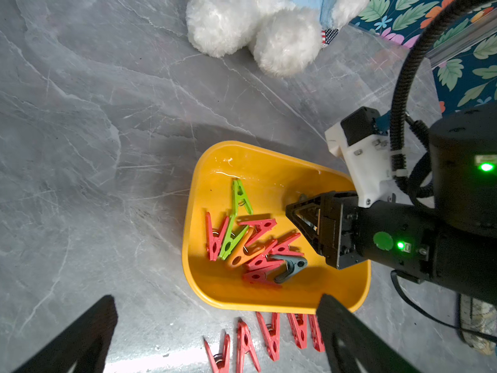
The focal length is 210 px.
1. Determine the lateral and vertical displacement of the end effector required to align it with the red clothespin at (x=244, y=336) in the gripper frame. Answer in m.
0.03 meters to the right and 0.18 meters down.
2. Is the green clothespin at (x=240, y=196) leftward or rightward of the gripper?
Right.
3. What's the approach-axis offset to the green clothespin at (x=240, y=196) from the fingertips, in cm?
19 centimeters.
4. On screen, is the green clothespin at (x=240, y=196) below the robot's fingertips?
No.
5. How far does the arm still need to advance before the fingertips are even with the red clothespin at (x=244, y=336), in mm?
91 millimeters.
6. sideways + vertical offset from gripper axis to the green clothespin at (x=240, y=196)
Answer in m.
0.03 meters to the right and 0.05 meters down.
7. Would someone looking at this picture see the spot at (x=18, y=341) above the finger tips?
No.
